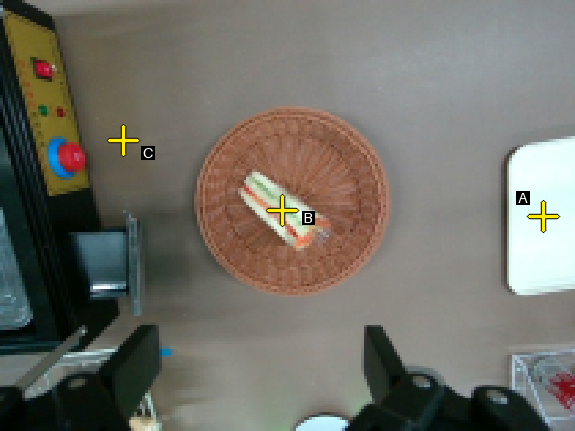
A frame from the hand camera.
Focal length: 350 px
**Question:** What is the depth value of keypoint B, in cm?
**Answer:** 49.3 cm.

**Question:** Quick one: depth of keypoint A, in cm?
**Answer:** 57.9 cm.

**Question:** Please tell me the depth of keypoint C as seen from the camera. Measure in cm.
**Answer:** 56.3 cm.

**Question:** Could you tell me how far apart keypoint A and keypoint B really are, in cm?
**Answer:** 44.3 cm.

